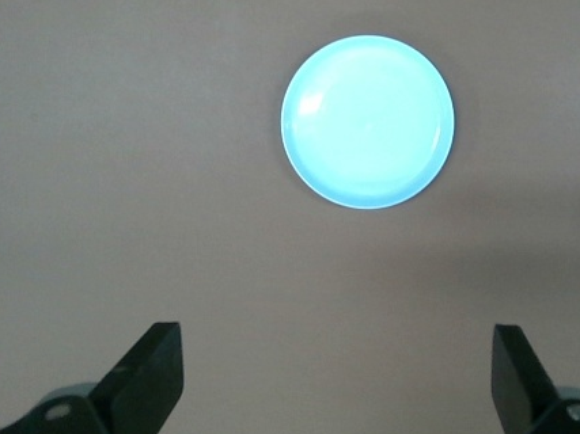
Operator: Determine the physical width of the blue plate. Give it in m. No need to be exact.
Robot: 0.19 meters
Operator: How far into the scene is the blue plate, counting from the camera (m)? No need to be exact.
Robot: 0.58 meters
